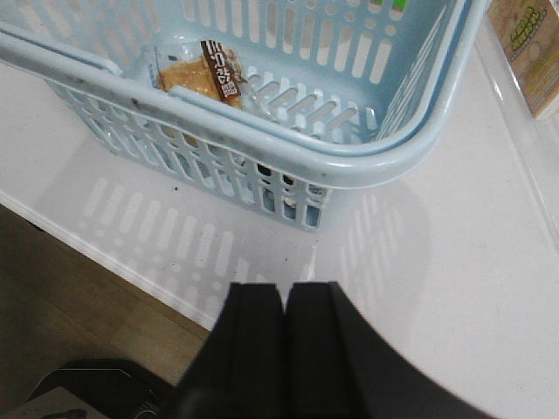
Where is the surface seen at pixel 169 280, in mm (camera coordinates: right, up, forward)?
(-93, -71, 374)

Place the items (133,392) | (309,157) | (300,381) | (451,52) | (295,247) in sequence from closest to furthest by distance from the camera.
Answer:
(300,381) → (309,157) → (451,52) → (295,247) → (133,392)

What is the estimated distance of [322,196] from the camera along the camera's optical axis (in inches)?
11.59

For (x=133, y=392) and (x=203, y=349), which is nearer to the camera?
(x=203, y=349)

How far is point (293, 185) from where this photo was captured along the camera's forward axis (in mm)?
301

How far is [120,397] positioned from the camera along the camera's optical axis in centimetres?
105.3

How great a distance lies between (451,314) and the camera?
36.2 cm

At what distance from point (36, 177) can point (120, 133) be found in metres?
0.122

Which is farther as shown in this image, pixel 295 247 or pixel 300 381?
pixel 295 247

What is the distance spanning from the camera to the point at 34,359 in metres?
1.146

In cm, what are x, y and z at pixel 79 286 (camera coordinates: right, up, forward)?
(-55.8, -24.7, 122.2)

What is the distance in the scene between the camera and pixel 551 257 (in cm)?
38.4

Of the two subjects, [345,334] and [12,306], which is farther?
[12,306]

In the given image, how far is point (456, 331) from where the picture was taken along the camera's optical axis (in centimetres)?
35.6

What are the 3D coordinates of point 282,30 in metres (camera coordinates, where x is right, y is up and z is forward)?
(0.006, 0.166, 0.427)

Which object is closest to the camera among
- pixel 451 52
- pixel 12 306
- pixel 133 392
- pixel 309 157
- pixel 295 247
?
pixel 309 157

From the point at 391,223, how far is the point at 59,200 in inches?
12.24

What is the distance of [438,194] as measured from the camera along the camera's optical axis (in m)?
0.411

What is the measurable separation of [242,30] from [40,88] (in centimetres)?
22.4

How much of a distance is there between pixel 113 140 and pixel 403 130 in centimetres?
26.6

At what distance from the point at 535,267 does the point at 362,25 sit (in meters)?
0.262

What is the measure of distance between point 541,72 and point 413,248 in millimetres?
217

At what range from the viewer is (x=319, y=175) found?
0.219 metres
